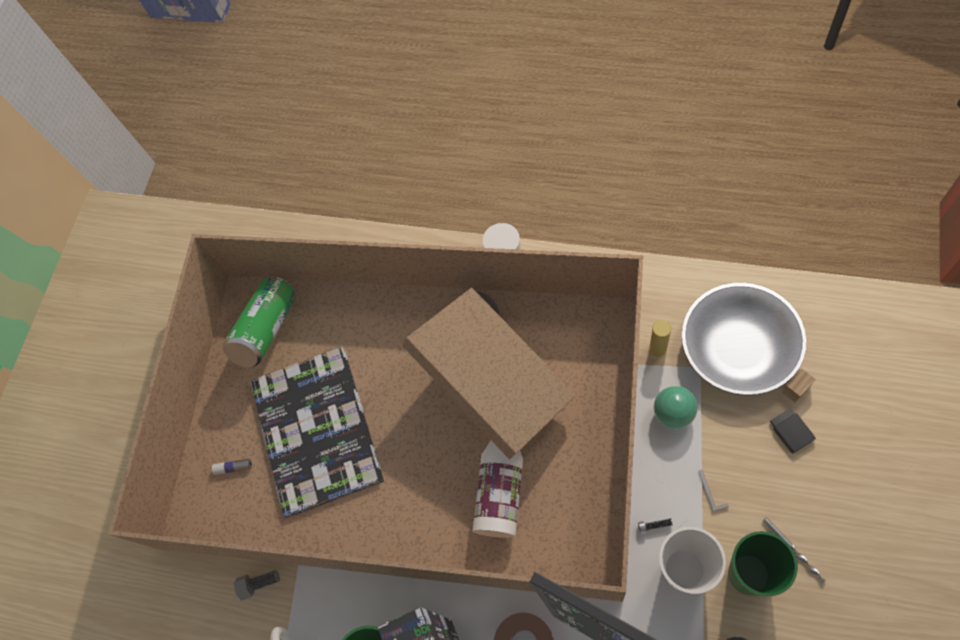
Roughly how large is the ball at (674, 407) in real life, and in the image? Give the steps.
Real span ≈ 5.3 cm
Endpoints: (653, 407), (697, 407)
Span in the image = 697 - 653 = 44 px
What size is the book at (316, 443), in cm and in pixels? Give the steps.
Real span ≈ 19.7 cm
Endpoints: (293, 364), (334, 499)
Span in the image = √((334 - 293)² + (499 - 364)²) = 141 px
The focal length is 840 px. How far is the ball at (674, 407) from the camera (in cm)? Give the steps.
Depth = focal length · real span / span in the image = 840 · 5.3 / 44 = 101.2 cm
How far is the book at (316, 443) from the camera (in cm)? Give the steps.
Depth = focal length · real span / span in the image = 840 · 19.7 / 141 = 117.4 cm
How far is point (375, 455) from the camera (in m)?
1.102
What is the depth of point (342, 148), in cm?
242.1
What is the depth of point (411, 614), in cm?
83.0
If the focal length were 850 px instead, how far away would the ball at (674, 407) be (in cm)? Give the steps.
Depth = focal length · real span / span in the image = 850 · 5.3 / 44 = 102.4 cm
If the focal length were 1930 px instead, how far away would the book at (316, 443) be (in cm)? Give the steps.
Depth = focal length · real span / span in the image = 1930 · 19.7 / 141 = 269.7 cm
